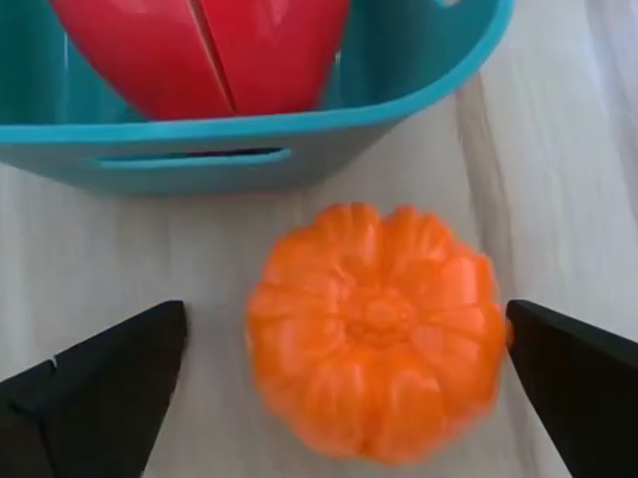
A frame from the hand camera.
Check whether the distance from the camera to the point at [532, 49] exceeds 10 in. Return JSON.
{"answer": false}
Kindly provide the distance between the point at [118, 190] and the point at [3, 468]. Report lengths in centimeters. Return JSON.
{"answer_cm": 6.6}
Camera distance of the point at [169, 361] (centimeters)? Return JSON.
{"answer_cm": 9.7}
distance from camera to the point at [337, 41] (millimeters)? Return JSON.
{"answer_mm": 93}
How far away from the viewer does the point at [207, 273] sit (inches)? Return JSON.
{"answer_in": 4.4}
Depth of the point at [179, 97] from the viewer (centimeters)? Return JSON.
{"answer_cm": 8.2}
